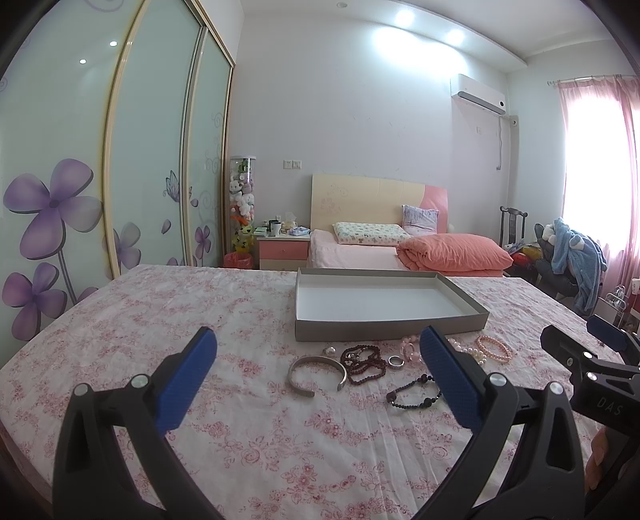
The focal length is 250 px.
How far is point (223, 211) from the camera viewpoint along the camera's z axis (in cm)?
231.5

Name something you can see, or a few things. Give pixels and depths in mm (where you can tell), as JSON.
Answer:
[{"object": "silver cuff", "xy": [316, 370], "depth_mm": 272}, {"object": "black bead bracelet", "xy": [414, 394]}, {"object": "empty grey tray", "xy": [384, 326], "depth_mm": 323}, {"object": "ring", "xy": [395, 361]}]

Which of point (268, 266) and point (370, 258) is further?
point (268, 266)

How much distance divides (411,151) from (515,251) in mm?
1504

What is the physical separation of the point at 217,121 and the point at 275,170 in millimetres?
757

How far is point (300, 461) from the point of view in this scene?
6.08 inches

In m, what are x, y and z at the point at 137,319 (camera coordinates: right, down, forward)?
(-0.301, 0.097, 0.317)

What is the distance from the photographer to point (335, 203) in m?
2.316

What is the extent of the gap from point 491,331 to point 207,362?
438 millimetres

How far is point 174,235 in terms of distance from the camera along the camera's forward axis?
1.384 metres

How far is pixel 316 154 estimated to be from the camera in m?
2.237

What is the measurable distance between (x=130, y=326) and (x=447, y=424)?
0.449 meters

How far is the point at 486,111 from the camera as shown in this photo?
6.993ft

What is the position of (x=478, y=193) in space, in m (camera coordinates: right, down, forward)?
(1.944, -0.819, 2.459)

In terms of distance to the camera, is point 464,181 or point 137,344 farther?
point 464,181

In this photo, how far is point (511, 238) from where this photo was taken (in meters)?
2.128

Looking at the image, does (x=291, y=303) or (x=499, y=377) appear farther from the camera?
(x=291, y=303)

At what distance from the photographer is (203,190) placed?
1.742m
